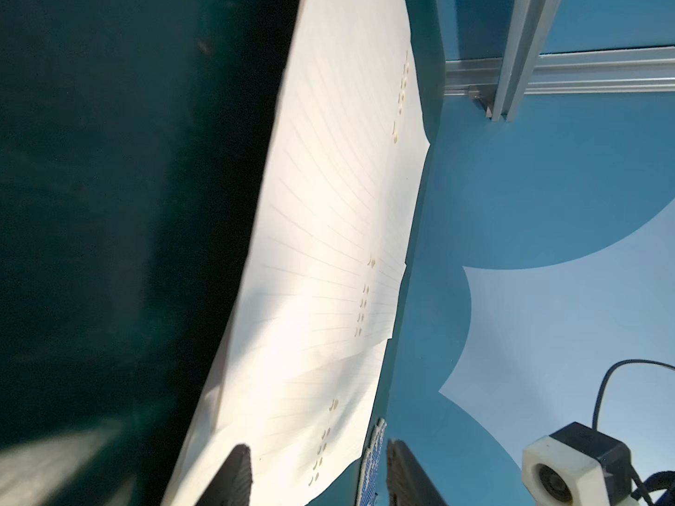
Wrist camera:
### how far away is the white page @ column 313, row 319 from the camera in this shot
Its depth is about 6.0 inches.

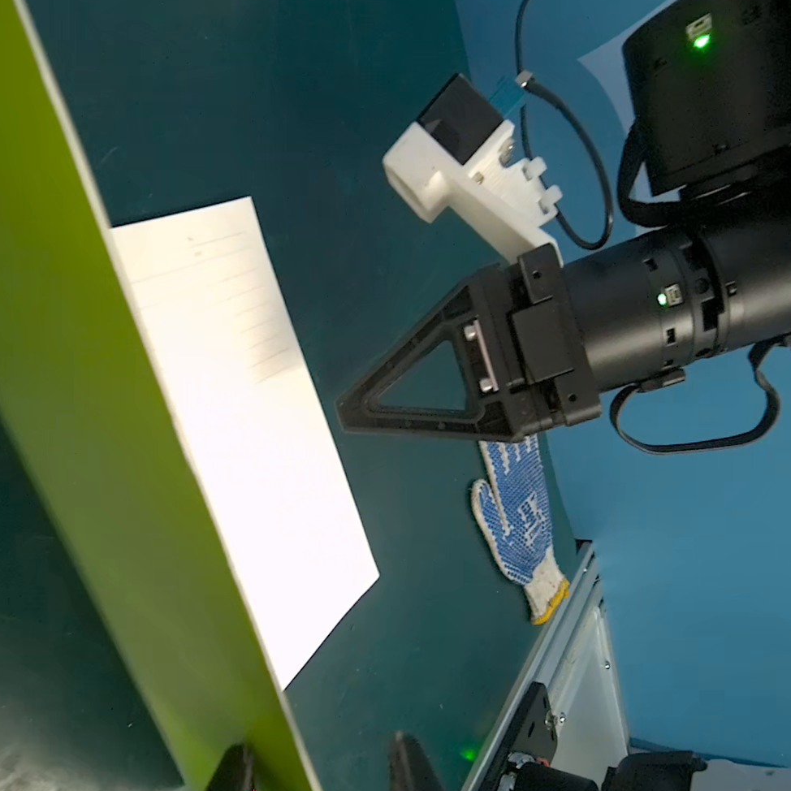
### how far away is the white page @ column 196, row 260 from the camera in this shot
Its depth is about 9.7 inches.

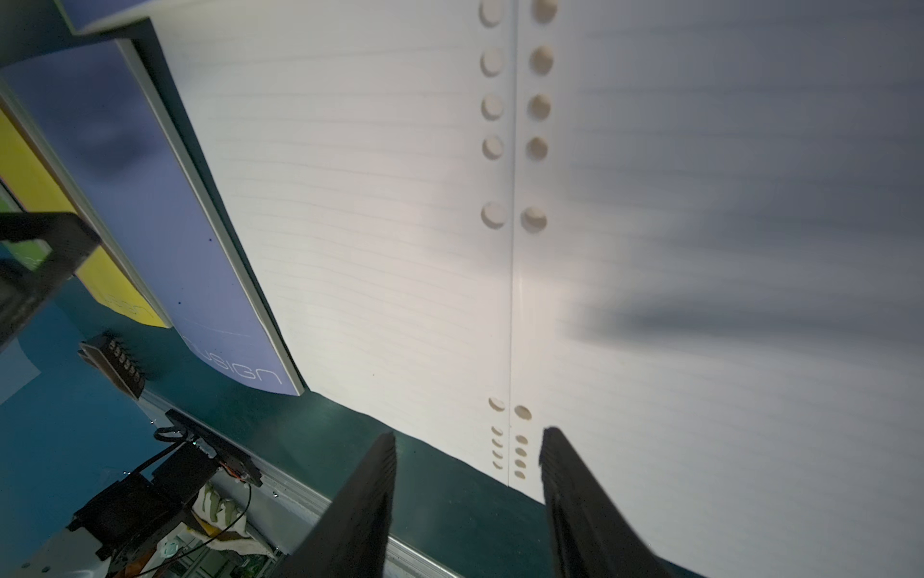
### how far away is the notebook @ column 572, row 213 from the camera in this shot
Its depth is about 3.6 inches.

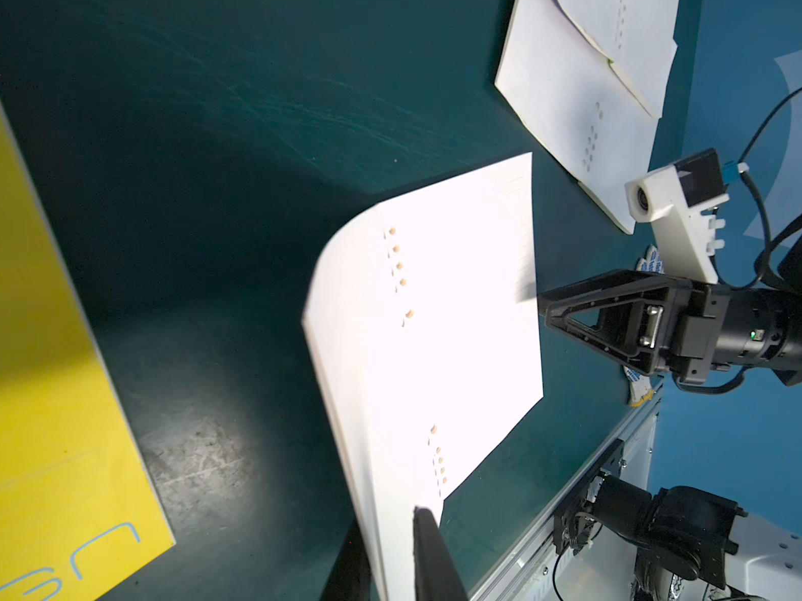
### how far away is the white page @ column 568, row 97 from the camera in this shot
Its depth is about 10.9 inches.

